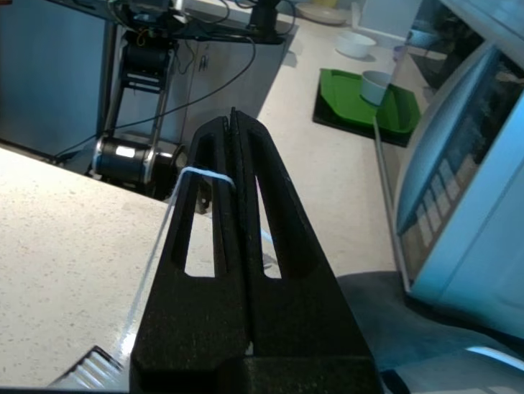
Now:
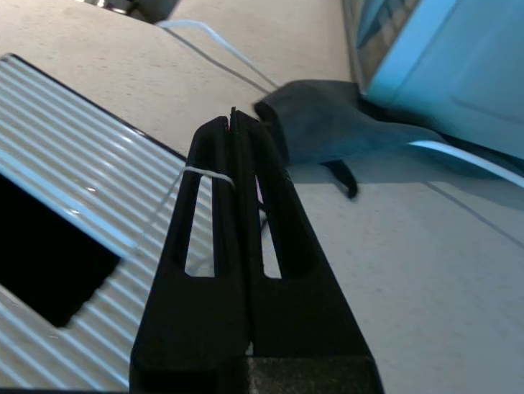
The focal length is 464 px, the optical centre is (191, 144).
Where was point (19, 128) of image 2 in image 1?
out of view
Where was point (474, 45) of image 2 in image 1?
[513, 252]
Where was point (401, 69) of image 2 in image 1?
[443, 270]
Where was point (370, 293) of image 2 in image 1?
out of view
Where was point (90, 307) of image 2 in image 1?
out of view
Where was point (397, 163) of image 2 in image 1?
[451, 366]
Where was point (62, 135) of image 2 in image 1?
out of view
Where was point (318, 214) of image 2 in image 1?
out of view
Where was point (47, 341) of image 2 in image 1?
out of view
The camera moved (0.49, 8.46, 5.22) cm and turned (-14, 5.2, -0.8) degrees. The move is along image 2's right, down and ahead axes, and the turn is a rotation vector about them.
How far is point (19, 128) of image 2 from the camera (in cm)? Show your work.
Same point in image 1: out of view, so can't triangulate
Estimated depth ≈ 17.2 cm
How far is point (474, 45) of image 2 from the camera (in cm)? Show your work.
Same point in image 1: (513, 252)
Lens distortion: small
Without the rotation = (513, 252) rotated by (14, -5.2, 0.8) degrees = (446, 138)
Disparity in y = 138 - 45 = 93 px
Pixels from centre = 138 - 144 = -6 px
Depth = (focal length · move down - pixels from centre · move ahead) / disparity = (464 · 8.46 - (-6) · 5.22) / 93 = (3925.44 - (-31.32)) / 93 = 3956.76 / 93 = 42.5 cm
